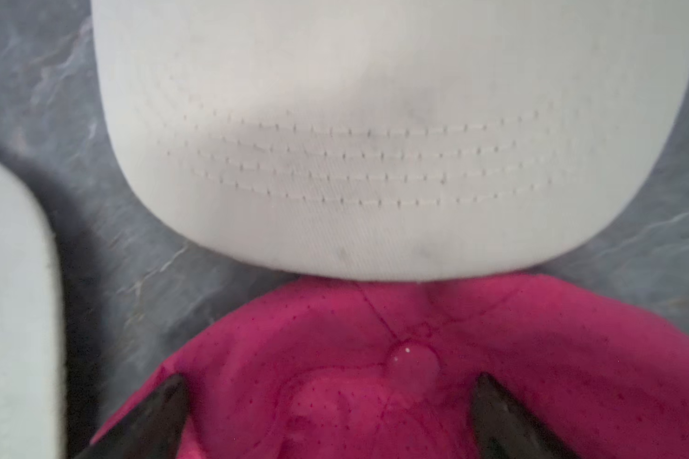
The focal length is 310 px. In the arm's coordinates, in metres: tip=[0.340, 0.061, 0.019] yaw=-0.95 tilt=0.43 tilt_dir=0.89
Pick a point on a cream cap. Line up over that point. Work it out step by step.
Cream cap: at (359, 90)
Where the gripper would land: (327, 395)
Error right in the image: about 0.008 m
Error up in the image: about 0.084 m
Image right, in the arm's axes = (cos(yaw), sin(yaw)) = (cos(-0.95), sin(-0.95)) = (0.582, -0.813)
Image up, in the arm's axes = (-sin(yaw), cos(yaw)) = (0.813, 0.582)
Move = error right * image right + error up * image up = 0.008 * (0.582, -0.813) + 0.084 * (0.813, 0.582) = (0.073, 0.042) m
Goal = tip + move = (0.340, 0.061) + (0.073, 0.042) = (0.413, 0.103) m
Length of the move = sqrt(0.073^2 + 0.042^2) = 0.084 m
Already lined up (within 0.02 m)? 0.084 >= 0.02, so no
